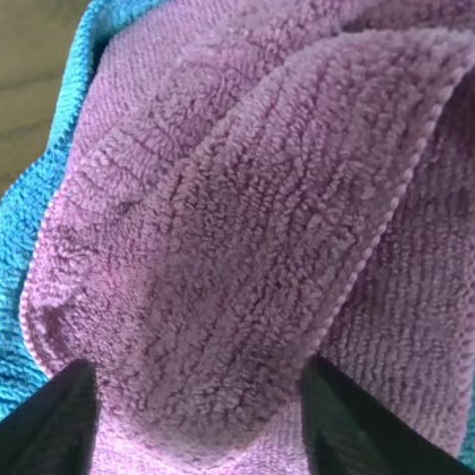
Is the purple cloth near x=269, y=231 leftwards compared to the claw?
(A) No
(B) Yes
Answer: (A) No
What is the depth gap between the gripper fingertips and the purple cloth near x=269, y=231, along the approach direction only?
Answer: 1.1 cm
